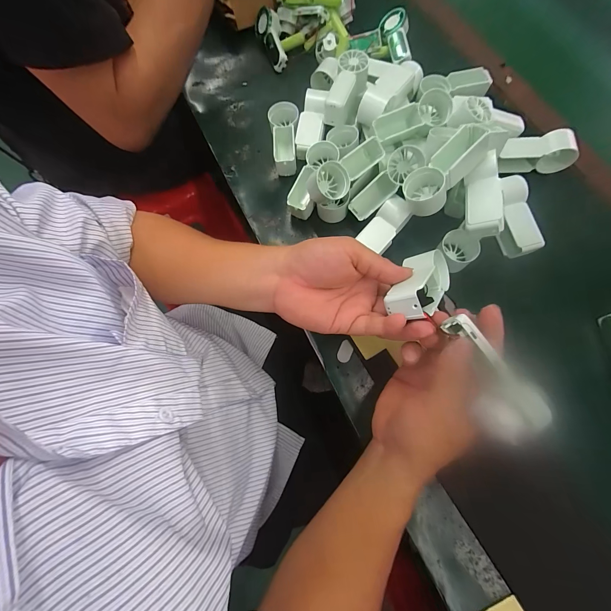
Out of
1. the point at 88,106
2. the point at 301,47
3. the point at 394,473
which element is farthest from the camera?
the point at 301,47

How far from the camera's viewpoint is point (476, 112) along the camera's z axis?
34.2cm

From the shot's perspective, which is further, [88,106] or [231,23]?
[231,23]

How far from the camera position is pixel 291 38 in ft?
1.474

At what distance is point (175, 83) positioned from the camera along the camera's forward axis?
1.219 feet

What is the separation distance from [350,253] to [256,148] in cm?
26.8

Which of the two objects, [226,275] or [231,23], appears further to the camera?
[231,23]

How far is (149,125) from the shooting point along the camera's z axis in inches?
15.17

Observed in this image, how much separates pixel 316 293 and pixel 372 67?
355 mm

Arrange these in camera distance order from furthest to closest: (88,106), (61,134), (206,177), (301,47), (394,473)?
1. (206,177)
2. (61,134)
3. (301,47)
4. (88,106)
5. (394,473)

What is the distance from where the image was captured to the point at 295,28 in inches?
17.79

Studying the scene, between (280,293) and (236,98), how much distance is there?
0.374 meters

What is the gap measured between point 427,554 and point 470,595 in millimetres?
44

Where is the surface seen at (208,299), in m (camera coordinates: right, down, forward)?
(-0.099, -0.006, 0.303)

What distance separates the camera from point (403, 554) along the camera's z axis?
0.892 meters

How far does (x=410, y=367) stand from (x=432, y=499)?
13.2 centimetres

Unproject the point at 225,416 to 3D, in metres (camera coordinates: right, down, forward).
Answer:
(-0.084, 0.117, 0.313)

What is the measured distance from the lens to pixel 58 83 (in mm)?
325

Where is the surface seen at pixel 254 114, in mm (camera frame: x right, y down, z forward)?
(-74, -277, 432)

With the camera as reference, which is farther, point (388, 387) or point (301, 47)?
point (301, 47)

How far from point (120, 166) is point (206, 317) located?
0.409m

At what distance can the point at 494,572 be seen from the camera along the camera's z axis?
266 millimetres

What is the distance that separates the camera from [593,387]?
32.4 cm
